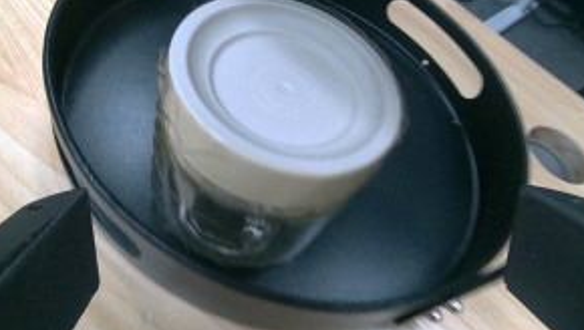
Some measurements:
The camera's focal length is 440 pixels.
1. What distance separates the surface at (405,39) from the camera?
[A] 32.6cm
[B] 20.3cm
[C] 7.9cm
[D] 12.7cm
[A]
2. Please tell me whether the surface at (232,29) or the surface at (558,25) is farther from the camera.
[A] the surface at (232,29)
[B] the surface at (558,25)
[B]
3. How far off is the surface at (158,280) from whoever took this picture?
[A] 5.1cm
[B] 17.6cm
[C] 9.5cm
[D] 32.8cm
[B]
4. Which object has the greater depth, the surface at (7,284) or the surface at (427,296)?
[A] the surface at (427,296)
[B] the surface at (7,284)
[A]
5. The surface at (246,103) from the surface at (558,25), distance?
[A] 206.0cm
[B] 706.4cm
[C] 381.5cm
[A]
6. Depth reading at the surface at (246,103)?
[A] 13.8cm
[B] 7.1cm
[A]
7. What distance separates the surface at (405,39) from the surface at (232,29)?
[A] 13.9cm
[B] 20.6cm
[B]
